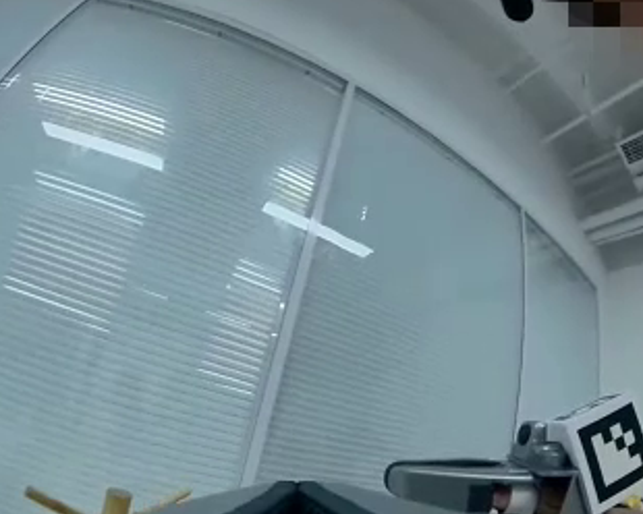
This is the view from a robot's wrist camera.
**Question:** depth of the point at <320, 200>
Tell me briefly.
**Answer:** Somewhere near 990 mm.

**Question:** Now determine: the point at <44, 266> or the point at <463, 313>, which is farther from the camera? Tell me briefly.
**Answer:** the point at <463, 313>

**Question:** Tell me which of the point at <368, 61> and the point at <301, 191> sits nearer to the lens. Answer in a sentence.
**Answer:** The point at <301, 191> sits closer.

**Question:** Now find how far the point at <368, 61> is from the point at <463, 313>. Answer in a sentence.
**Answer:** It's about 1194 mm.

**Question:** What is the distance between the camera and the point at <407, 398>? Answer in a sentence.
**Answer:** It's 895 mm away.

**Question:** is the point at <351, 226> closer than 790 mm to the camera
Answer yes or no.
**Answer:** no

